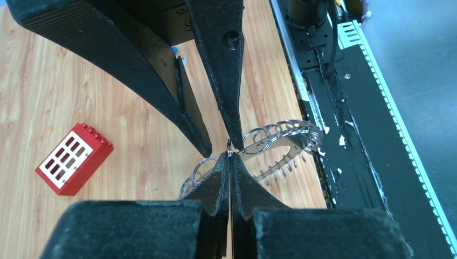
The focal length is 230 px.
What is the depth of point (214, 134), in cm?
36.9
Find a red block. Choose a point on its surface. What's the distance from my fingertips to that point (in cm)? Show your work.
Where the fingertips would meet: pixel (230, 159), depth ≈ 14.9 cm
Red block: pixel (67, 168), depth ≈ 35.0 cm
Ahead = object depth - fingertip depth = 35.0 - 14.9 = 20.1 cm
Right of the fingertips ≈ -24.9 cm
Down from the fingertips ≈ 3.9 cm
Distance = √(ahead² + right² + down²) = √(20.1² + (-24.9)² + 3.9²) = 32.2 cm
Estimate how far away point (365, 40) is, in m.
0.38
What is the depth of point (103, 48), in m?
0.08
